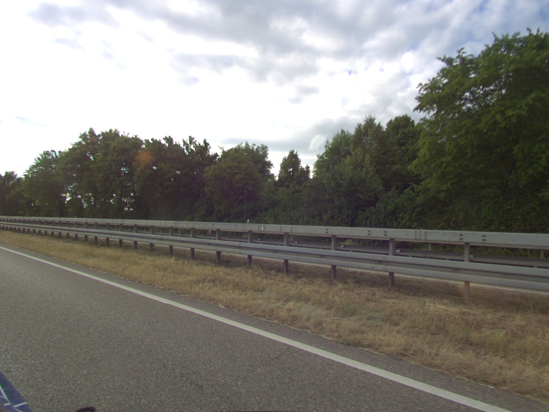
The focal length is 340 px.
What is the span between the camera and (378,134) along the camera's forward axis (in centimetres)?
3110

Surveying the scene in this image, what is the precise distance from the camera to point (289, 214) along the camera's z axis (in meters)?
24.9

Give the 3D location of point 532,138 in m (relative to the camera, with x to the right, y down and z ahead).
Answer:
(10.93, -2.80, 14.88)

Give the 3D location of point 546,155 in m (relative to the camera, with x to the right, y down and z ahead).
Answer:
(11.31, -2.07, 14.64)

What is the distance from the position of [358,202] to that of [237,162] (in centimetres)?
1037

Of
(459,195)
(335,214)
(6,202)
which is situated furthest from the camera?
(6,202)

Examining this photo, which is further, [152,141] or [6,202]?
[6,202]

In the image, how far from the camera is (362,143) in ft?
105

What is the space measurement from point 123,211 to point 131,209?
9.29ft

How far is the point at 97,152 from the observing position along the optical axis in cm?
4264

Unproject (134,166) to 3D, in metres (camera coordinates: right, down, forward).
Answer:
(-14.35, -3.94, 34.61)

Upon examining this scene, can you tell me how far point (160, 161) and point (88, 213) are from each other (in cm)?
2183

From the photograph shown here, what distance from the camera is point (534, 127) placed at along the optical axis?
1385 centimetres

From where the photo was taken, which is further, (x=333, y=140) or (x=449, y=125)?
(x=333, y=140)

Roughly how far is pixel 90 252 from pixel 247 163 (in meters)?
16.9

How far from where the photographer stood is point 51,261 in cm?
1010

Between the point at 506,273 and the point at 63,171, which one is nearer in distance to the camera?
the point at 506,273

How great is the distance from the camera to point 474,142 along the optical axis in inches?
633

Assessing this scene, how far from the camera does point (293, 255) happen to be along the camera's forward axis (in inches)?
315

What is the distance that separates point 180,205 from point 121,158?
9.52m

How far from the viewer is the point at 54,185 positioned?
52.7 m

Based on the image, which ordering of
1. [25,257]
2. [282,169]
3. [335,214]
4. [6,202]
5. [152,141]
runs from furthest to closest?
1. [6,202]
2. [282,169]
3. [152,141]
4. [335,214]
5. [25,257]

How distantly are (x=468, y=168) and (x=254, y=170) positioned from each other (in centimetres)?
1609
